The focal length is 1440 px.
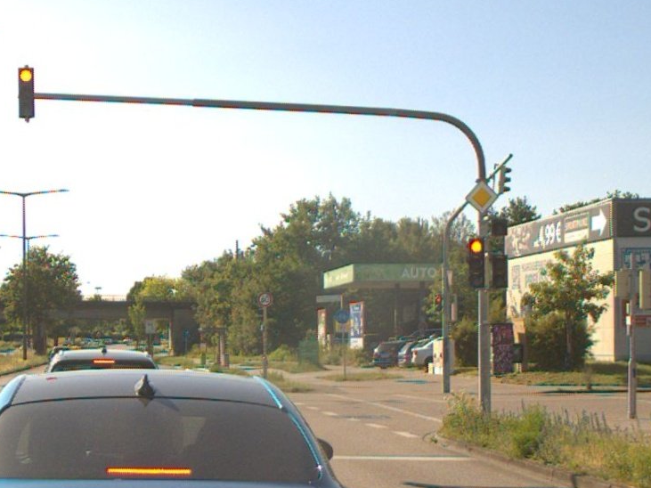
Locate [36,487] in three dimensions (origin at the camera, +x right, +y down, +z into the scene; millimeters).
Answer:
(-958, 770, 4685)

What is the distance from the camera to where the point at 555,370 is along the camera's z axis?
54.9m

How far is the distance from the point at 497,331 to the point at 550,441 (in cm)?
3698

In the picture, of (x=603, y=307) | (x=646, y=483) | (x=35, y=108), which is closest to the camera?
(x=646, y=483)

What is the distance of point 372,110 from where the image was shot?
25.3 m

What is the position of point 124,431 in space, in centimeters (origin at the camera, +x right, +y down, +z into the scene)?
(-66, 58, 466)

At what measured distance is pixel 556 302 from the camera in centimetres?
5463

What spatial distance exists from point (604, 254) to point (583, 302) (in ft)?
13.1

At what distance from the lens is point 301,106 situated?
2512cm

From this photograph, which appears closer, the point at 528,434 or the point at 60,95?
the point at 528,434

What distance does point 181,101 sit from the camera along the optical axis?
24.8 metres

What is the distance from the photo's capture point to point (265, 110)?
2506 centimetres

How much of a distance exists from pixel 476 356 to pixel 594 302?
9.53 metres

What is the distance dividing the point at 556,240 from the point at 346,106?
133ft

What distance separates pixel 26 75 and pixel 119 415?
19987 mm

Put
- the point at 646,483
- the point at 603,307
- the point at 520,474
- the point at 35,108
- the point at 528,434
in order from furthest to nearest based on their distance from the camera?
the point at 603,307 > the point at 35,108 > the point at 528,434 > the point at 520,474 > the point at 646,483

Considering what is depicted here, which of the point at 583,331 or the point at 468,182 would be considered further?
the point at 583,331

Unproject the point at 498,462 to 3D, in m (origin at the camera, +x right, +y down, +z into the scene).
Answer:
(2.40, 2.91, 20.33)

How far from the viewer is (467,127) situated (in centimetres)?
2552

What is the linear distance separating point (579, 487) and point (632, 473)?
87 centimetres

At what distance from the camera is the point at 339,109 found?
991 inches

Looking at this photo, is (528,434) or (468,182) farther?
(468,182)

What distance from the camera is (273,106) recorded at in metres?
25.1
